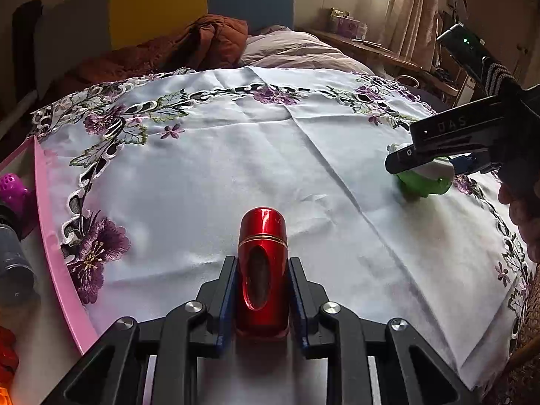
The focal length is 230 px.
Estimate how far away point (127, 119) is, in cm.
22.4
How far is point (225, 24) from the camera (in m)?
0.509
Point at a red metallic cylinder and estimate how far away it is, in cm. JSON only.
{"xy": [263, 297], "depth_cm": 9.2}
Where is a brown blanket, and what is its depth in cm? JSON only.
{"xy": [214, 41], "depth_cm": 48.5}
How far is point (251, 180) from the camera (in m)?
0.174
